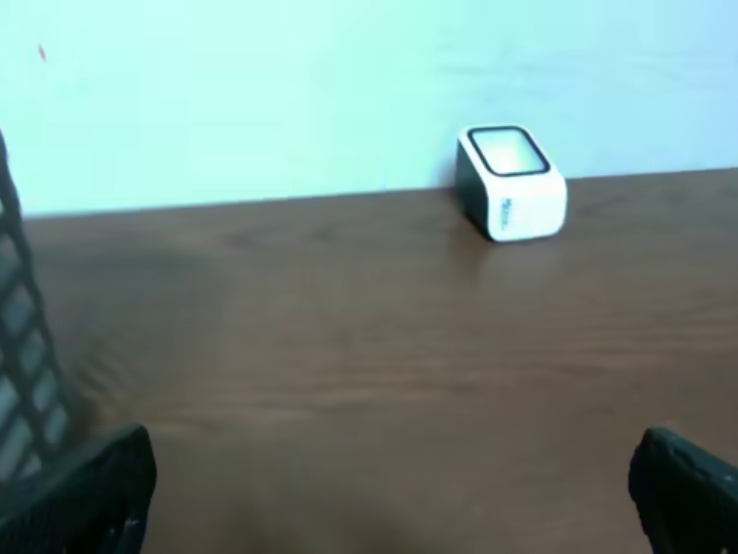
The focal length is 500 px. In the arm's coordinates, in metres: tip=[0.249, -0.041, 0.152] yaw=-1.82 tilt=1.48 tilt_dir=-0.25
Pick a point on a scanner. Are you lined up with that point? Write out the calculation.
Scanner: at (511, 183)
Spot straight below the gripper: below the picture
Offset right in the picture ≈ 0.116 m
Offset up in the picture ≈ 0.394 m
Picture right, in the arm's axes = (cos(yaw), sin(yaw)) = (cos(-1.82), sin(-1.82)) = (-0.247, -0.969)
Picture up, in the arm's axes = (-sin(yaw), cos(yaw)) = (0.969, -0.247)
Move = offset right × picture right + offset up × picture up = 0.116 × (-0.247, -0.969) + 0.394 × (0.969, -0.247) = (0.353, -0.210) m
New position = tip + move = (0.249, -0.041) + (0.353, -0.210) = (0.602, -0.251) m
Length of the move = √(0.353² + (-0.210)²) = 0.411 m
Lined up (within 0.02 m)? 0.411 ≥ 0.02, so no
